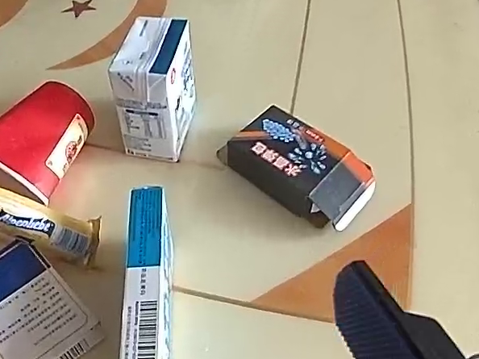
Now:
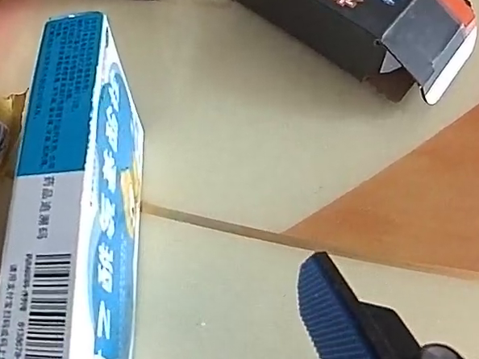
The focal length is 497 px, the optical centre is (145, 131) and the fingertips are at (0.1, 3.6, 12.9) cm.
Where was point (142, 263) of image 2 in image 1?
[173, 317]
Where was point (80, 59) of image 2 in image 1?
[153, 212]
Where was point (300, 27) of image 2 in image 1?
[264, 184]
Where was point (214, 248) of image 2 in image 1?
[212, 309]
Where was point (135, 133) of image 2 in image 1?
[170, 247]
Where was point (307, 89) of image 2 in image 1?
[267, 220]
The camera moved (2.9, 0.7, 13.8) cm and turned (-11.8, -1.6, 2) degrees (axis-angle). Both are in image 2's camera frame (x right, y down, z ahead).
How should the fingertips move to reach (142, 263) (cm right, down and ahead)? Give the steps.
Same point in image 1: (173, 317)
Lens distortion: too large to triangulate
Estimated depth ≈ 16.0 cm
Right of the camera ≈ -0.1 cm
Down from the camera ≈ 4.4 cm
Offset = (right, down, depth) - fingertips = (-0.1, 4.4, 16.0) - (0.1, 3.6, 12.9) = (-0.2, 0.8, 3.1) cm
Between the fingers? no
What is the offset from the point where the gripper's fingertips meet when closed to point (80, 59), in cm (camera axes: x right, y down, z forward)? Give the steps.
Same point in image 1: (153, 212)
Lens distortion: small
Corrected for the turn = (153, 212) rotated by (11.8, 1.6, -2) degrees = (168, 108)
Parallax in x = 168 - 80 = 88 px
Pixels from centre = 168 - 145 = 23 px
Depth = (focal length * move right - pixels from centre * move ahead) / parallax = (497 * 2.9 - 23 * 13.8) / 88 = (1441.3 - 317.4) / 88 = 1123.9 / 88 = 12.8 cm
Right of the camera = (x - centre x) * depth / focal length = (80 - 145) * 12.8 / 497 = -1.7 cm
Down from the camera = (y - centre y) * depth / focal length = (59 - 131) * 12.8 / 497 = -1.9 cm
Offset = (right, down, depth) - fingertips = (-1.7, -1.9, 12.8) - (0.1, 3.6, 12.9) = (-1.8, -5.5, -0.1) cm
Between the fingers? no
